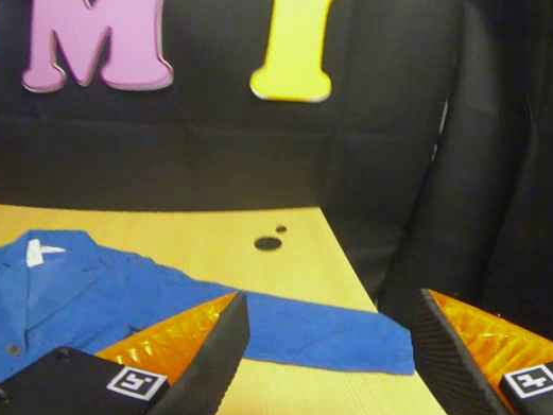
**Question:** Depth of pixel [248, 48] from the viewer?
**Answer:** Depth: 64.8 cm.

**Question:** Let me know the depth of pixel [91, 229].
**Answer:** The depth is 71.6 cm.

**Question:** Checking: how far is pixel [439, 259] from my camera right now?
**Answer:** Estimated at 89.7 cm.

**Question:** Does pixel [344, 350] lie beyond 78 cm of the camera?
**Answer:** No

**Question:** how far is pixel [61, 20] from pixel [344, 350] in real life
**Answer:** Around 87.5 cm.

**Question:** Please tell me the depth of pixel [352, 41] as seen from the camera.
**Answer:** It's about 68.4 cm away.

